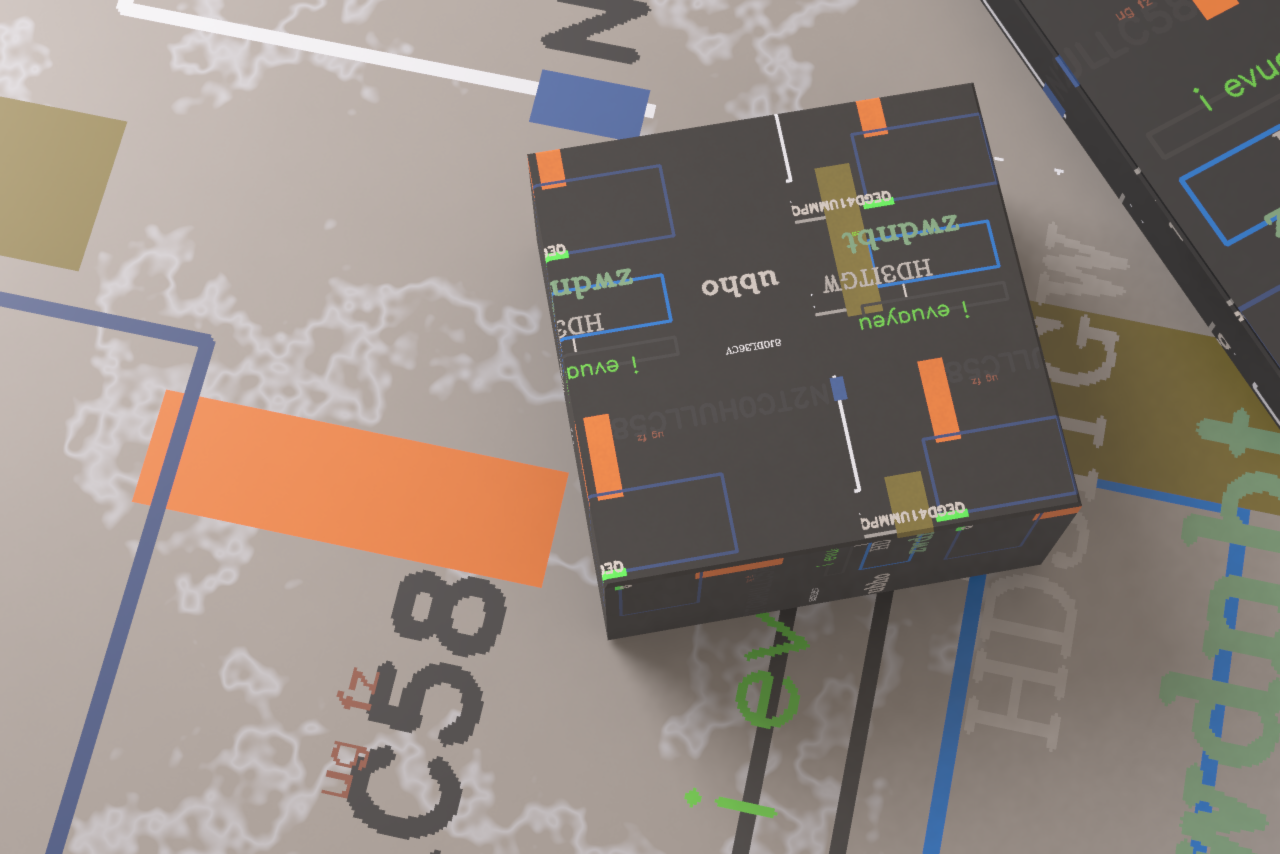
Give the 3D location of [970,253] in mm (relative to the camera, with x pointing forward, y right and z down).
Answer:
(450, 71, -37)

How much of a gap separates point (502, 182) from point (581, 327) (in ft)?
0.254

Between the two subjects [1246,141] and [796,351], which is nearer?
[796,351]

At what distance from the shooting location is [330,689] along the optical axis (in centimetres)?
46.9

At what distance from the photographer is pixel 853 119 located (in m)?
0.460

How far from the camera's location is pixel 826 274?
0.449 metres

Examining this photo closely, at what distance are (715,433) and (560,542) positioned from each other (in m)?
0.060

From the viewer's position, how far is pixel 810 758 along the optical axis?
464 mm

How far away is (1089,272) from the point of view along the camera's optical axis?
501 millimetres

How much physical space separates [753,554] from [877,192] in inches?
3.38

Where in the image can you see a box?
(798, 360)

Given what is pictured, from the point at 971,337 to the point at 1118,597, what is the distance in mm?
76

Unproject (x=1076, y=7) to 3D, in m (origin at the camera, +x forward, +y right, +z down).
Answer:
(0.505, 0.105, -0.101)

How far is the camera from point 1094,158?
1.669 ft

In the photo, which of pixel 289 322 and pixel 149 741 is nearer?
pixel 149 741

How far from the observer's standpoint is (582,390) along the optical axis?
0.440m

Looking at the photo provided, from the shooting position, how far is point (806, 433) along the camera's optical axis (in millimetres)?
437

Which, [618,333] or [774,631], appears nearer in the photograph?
[618,333]
